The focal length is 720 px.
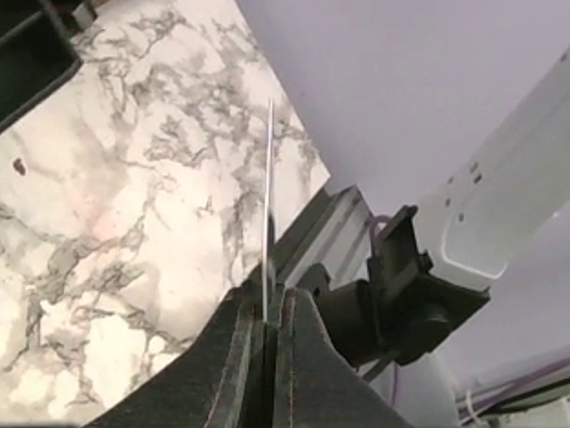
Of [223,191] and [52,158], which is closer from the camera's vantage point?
[52,158]

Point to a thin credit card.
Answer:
(267, 196)

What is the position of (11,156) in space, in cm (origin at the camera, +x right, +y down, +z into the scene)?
(-14.2, -3.0, 37.4)

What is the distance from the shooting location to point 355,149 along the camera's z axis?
0.82 m

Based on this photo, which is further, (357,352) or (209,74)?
(209,74)

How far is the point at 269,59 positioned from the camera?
81.2cm

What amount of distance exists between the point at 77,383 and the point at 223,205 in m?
0.23

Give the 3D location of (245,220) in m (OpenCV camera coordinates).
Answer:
(-0.031, 0.005, 0.577)

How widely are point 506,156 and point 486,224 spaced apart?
0.155 feet

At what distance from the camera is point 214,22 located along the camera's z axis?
70.0 cm

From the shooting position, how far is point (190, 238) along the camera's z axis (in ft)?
1.63

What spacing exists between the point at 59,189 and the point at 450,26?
1.653ft

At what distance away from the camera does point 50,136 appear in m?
0.41

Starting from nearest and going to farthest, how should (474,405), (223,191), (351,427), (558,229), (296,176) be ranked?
1. (351,427)
2. (223,191)
3. (296,176)
4. (558,229)
5. (474,405)

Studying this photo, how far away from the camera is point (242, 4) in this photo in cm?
79.9

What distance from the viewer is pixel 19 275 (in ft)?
1.13

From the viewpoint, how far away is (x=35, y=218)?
370 mm

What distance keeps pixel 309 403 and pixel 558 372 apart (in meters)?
0.80
